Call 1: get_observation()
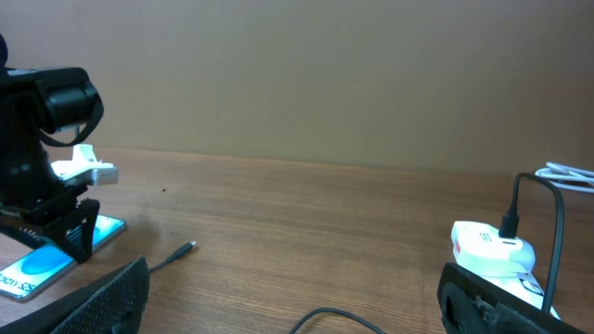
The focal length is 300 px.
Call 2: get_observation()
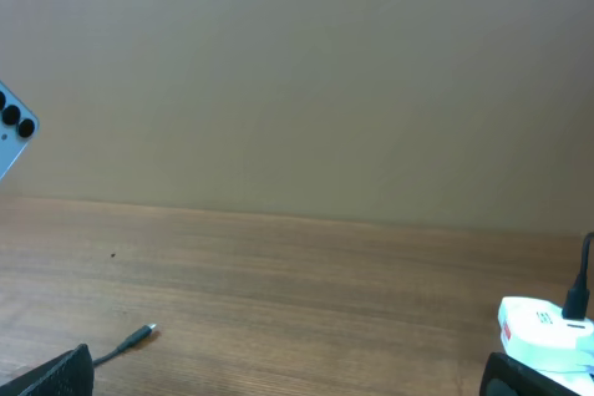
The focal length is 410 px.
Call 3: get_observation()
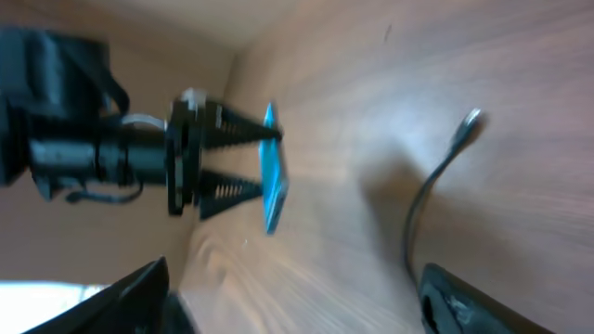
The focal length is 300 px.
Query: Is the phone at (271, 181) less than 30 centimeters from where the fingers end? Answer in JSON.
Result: {"estimate": true}
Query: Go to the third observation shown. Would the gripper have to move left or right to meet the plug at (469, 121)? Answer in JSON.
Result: {"estimate": "right"}
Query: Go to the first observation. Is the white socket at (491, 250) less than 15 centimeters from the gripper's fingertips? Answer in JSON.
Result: {"estimate": false}
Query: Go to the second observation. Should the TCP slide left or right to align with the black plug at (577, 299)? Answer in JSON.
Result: {"estimate": "right"}
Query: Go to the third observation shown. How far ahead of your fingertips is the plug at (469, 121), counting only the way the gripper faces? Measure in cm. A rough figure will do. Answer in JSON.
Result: {"estimate_cm": 20}
